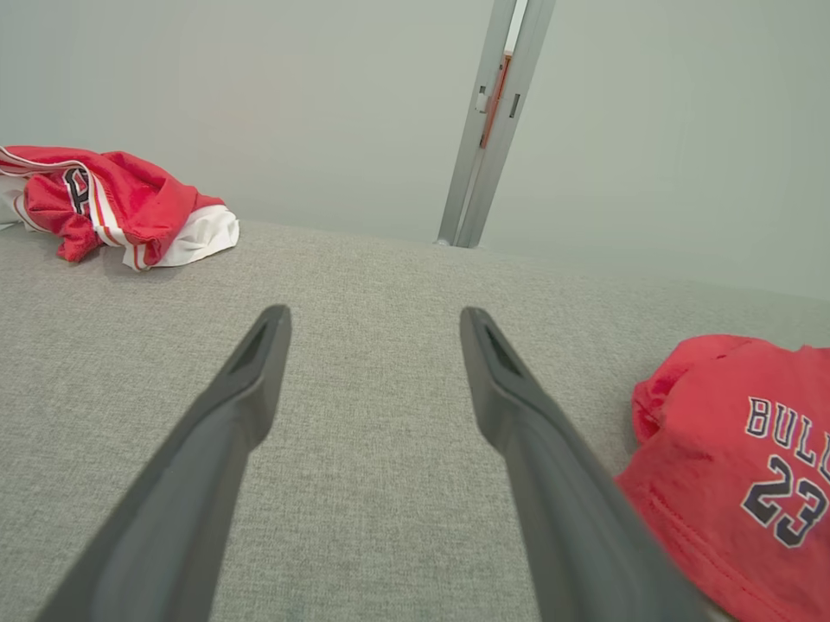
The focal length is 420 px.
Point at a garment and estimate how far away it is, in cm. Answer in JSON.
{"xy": [98, 199], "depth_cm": 32.2}
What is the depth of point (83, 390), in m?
0.230
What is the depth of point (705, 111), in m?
0.638
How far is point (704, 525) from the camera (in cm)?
17.7
